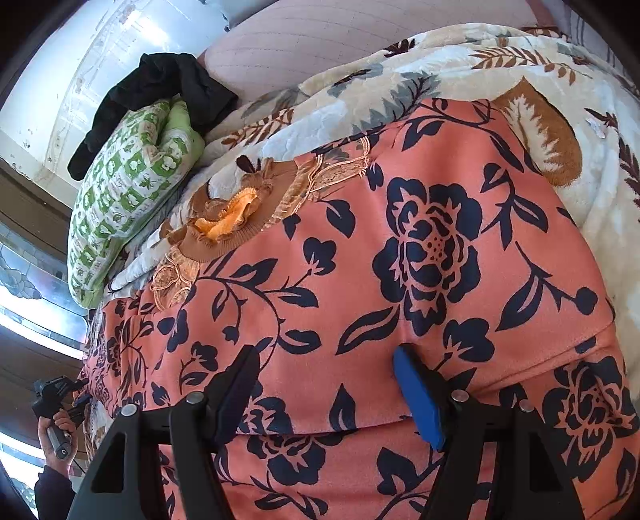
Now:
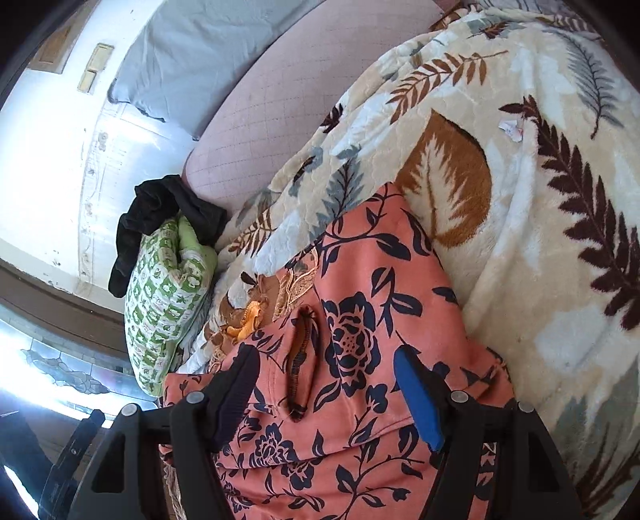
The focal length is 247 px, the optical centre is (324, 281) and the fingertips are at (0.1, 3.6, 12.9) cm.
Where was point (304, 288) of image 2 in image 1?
[341, 176]
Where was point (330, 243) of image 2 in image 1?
[427, 115]
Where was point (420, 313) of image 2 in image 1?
[546, 228]
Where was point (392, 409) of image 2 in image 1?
[508, 353]
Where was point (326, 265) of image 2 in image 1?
[417, 137]
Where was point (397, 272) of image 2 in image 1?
[512, 177]
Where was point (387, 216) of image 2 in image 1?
[496, 122]
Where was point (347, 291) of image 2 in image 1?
[441, 177]
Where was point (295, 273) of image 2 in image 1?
[326, 161]
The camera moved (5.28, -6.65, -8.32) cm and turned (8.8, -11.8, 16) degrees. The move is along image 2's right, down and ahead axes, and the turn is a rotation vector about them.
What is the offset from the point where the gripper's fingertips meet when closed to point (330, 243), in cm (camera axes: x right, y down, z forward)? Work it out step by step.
In image 1: (427, 115)
Lens distortion: too large to triangulate
Depth by eye: about 20.1 cm
Right of the camera = (x - centre x) * depth / focal length = (330 - 324) * 20.1 / 247 = 0.5 cm
Down from the camera = (y - centre y) * depth / focal length = (243 - 281) * 20.1 / 247 = -3.1 cm
From the fingertips = (right, down, depth) - fingertips = (0.5, -3.1, 20.1) - (0.1, 3.6, 12.9) = (0.4, -6.7, 7.2) cm
Would the fingertips close on that exact spot? no
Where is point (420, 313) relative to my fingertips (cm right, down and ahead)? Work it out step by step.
In image 1: (546, 228)
Lens distortion: too large to triangulate
Depth by eye: about 14.7 cm
Right of the camera: about 6.1 cm
Down from the camera: about 2.0 cm
From the fingertips = (right, down, depth) - fingertips = (6.1, 2.0, 14.7) - (0.1, 3.6, 12.9) = (6.0, -1.6, 1.8) cm
Would the fingertips close on that exact spot? no
